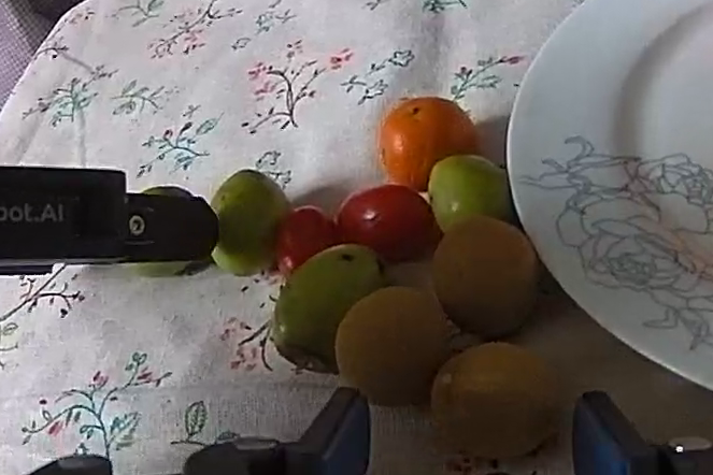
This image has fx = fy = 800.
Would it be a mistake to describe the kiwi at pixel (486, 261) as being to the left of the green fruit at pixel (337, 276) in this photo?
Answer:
yes
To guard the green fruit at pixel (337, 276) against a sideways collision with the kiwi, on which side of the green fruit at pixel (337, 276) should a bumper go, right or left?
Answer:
right
